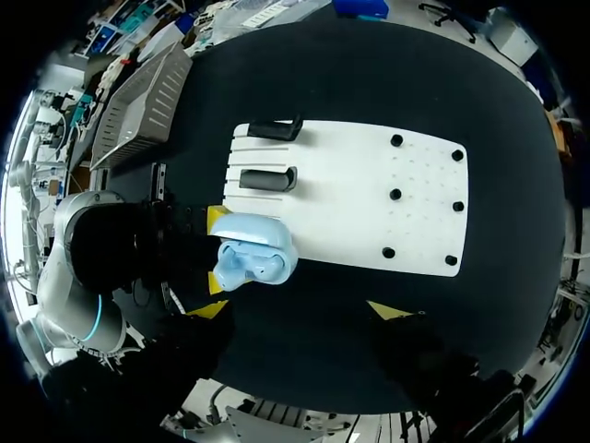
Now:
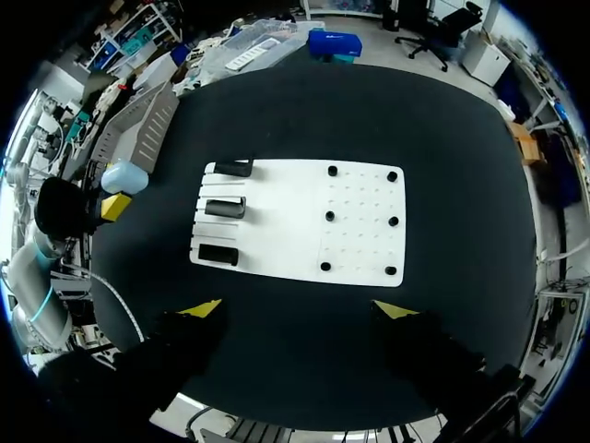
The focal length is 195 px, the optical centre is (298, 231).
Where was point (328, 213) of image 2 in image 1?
[394, 191]
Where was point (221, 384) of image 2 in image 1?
[258, 372]
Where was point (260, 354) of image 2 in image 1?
[305, 344]
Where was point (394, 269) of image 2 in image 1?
[454, 259]
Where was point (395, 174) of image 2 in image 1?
[460, 153]
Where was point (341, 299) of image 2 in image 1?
[399, 287]
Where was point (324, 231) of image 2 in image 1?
[387, 211]
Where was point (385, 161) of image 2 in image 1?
[446, 135]
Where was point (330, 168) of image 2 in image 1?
[394, 137]
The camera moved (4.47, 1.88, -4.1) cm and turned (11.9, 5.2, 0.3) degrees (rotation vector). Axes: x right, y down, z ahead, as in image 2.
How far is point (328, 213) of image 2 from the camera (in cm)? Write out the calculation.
In image 1: (394, 191)
Lens distortion: too large to triangulate
Depth ≈ 22.9 cm
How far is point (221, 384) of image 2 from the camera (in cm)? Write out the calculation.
In image 1: (258, 372)
Lens distortion: too large to triangulate
Depth ≈ 23.2 cm
